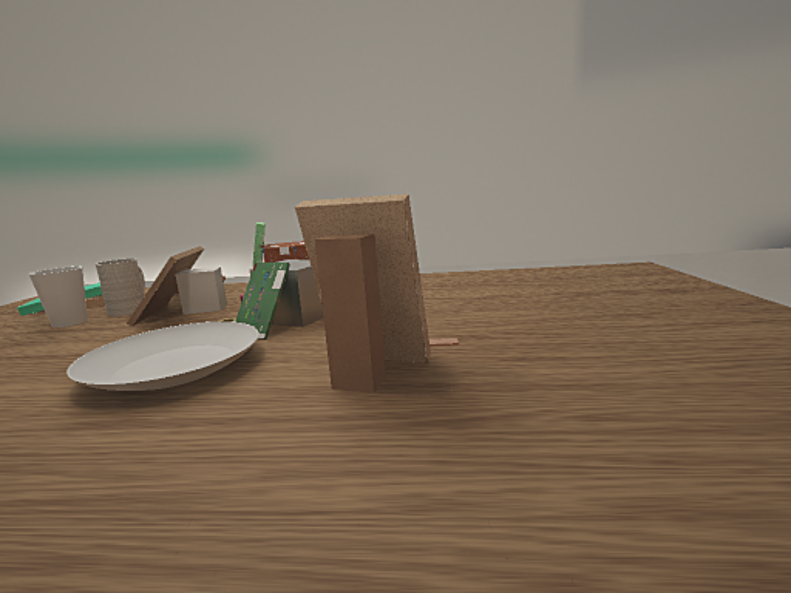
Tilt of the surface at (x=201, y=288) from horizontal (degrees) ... 90
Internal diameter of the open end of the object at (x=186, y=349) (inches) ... 8.4
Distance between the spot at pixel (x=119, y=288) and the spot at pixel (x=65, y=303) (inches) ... 3.5
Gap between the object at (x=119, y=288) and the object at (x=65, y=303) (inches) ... 0.9
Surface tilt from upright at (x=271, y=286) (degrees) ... 35
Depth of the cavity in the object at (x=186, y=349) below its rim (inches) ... 1.0
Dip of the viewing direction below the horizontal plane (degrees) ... 14
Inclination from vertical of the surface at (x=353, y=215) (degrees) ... 16
